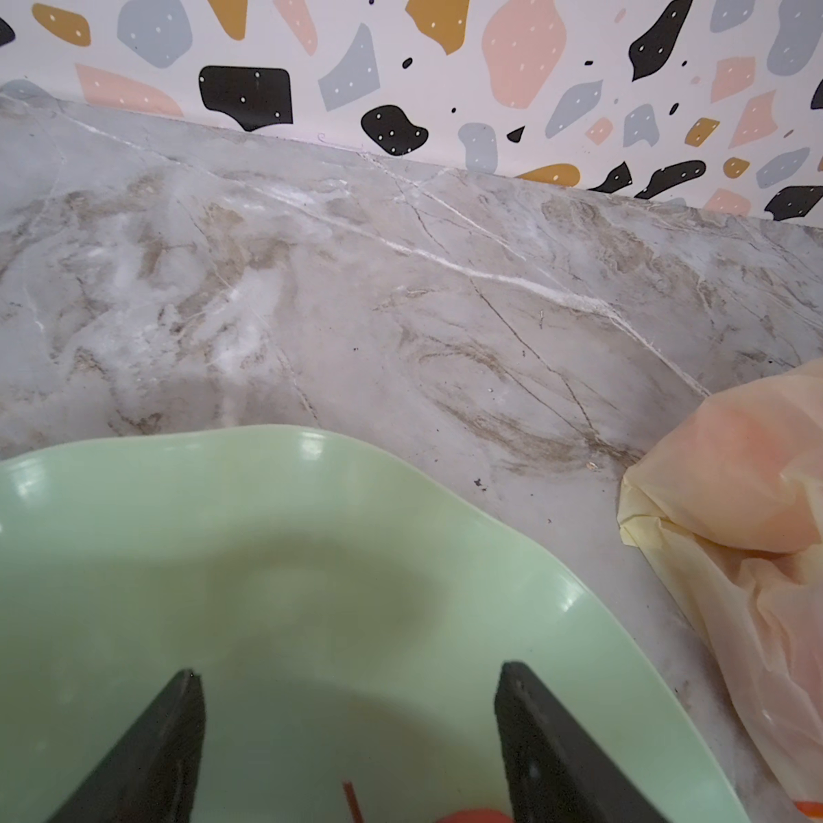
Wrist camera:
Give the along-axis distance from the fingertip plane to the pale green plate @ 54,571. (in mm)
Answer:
roughly 19 millimetres
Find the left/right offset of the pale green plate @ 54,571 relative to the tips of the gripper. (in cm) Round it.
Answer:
left: 7 centimetres
